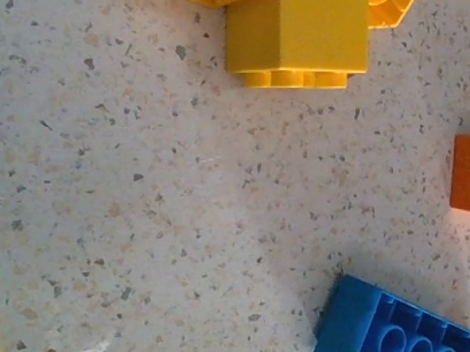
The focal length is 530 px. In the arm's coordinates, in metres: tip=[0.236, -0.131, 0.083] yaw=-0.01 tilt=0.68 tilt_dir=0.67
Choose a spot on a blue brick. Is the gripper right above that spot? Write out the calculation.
Blue brick: at (384, 343)
Where the gripper would land: (126, 243)
Offset right in the image ≈ 0.089 m
Offset up in the image ≈ -0.045 m
Image right, in the arm's axes = (cos(yaw), sin(yaw)) = (cos(-0.01), sin(-0.01)) = (1.000, -0.010)
Image up, in the arm's axes = (-sin(yaw), cos(yaw)) = (0.010, 1.000)
Move = offset right × image right + offset up × image up = 0.089 × (1.000, -0.010) + (-0.045) × (0.010, 1.000) = (0.089, -0.046) m
New position = tip + move = (0.236, -0.131) + (0.089, -0.046) = (0.325, -0.177) m
Distance to move = √(0.089² + (-0.046)²) = 0.100 m
Lined up (within 0.02 m)? 0.100 ≥ 0.02, so no
